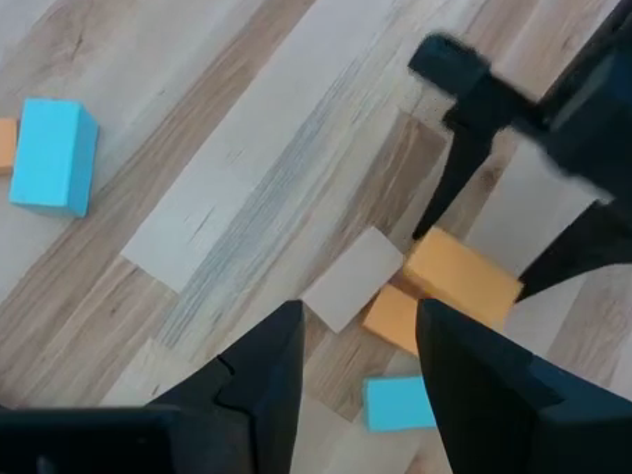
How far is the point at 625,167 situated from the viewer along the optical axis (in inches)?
6.15

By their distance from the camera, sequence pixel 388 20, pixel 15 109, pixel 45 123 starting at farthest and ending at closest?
1. pixel 388 20
2. pixel 15 109
3. pixel 45 123

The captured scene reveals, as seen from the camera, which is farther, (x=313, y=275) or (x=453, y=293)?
(x=313, y=275)

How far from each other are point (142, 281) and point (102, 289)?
0.078ft

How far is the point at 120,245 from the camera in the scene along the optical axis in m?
0.27

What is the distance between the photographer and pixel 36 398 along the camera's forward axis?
0.26 m

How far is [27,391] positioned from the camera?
0.839 ft

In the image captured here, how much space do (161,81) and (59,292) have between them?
0.479 feet

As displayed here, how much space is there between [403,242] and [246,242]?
0.10 m

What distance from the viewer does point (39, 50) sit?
28.5cm

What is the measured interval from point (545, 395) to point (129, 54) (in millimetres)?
310

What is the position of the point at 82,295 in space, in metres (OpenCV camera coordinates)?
(-0.139, 0.035, 0.267)

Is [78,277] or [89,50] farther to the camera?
[89,50]

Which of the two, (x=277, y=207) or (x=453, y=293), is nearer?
(x=453, y=293)

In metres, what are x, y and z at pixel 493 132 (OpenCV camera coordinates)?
(0.086, -0.051, 0.218)

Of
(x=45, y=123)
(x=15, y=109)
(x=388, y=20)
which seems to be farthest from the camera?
(x=388, y=20)

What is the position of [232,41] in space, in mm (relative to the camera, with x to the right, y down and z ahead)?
(-56, -131, 303)

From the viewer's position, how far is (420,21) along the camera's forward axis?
0.32m

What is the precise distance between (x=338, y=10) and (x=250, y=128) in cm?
10.8

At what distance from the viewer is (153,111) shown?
0.29 meters

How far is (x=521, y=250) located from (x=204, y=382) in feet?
0.95

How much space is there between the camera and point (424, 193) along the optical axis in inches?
11.98

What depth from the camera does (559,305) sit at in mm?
305
